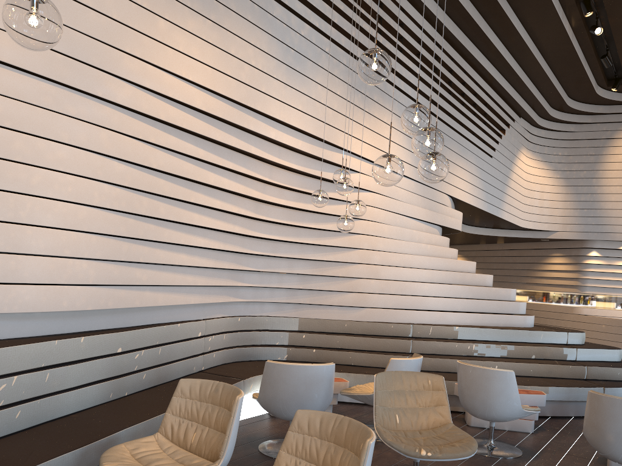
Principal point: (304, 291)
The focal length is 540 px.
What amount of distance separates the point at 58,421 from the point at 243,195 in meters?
2.68

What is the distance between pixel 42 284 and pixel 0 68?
131 centimetres

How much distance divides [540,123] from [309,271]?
8682 millimetres

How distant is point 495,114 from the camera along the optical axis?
1061 cm

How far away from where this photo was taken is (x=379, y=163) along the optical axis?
2758mm

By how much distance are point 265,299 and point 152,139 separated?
2719 millimetres

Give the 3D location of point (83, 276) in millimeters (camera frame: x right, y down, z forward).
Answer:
(-1505, -99, 3643)

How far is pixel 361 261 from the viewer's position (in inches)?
260

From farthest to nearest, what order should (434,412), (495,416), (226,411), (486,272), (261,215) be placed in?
1. (486,272)
2. (261,215)
3. (495,416)
4. (434,412)
5. (226,411)

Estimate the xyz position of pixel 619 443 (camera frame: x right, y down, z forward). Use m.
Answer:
(2.09, 1.02, 3.55)

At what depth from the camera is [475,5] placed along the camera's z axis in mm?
7919

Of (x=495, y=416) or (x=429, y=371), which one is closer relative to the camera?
(x=495, y=416)

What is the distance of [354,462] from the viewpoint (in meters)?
2.38

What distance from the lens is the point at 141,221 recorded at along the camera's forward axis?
13.5ft

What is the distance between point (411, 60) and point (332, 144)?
2.50 meters

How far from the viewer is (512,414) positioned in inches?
177

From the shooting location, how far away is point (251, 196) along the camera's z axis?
17.4ft

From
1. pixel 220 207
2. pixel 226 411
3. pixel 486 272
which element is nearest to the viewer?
pixel 226 411

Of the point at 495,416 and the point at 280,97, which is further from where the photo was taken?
the point at 280,97

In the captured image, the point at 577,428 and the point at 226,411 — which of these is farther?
the point at 577,428

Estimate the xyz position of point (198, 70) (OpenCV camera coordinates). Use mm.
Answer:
(-836, -1746, 4230)

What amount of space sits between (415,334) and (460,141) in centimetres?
391

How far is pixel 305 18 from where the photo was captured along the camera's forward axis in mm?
5305
